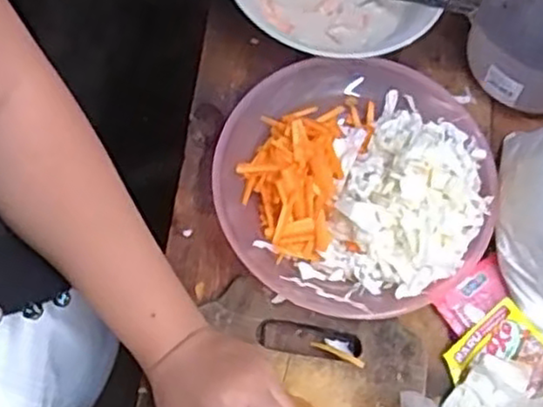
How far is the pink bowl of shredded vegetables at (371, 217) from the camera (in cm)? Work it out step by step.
Edge pixels: (212, 189), (497, 189)
Physical span: about 22.2 cm
Span in the image = 497 - 212 = 285 px
Focal length: about 700 px
Distance = focal length * physical span / span in the image = 700 * 22.2 / 285 = 54.5 cm
